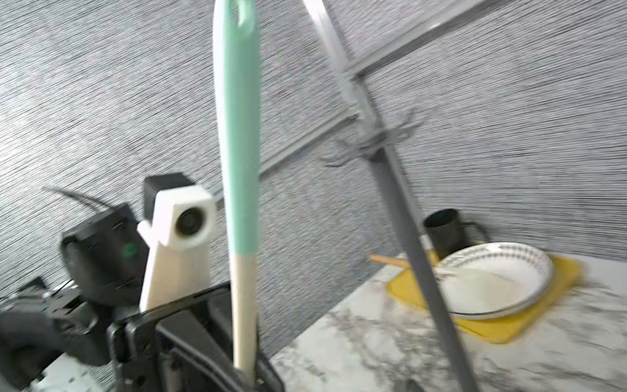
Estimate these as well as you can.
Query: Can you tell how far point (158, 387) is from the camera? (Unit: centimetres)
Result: 19.3 cm
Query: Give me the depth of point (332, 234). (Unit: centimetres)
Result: 99.1 cm
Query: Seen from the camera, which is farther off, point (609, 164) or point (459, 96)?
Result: point (459, 96)
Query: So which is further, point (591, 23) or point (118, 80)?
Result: point (118, 80)
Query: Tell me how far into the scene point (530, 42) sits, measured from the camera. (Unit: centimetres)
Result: 62.1 cm
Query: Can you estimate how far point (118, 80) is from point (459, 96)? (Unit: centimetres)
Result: 75.2 cm
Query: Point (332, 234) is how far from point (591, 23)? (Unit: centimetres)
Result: 64.1 cm
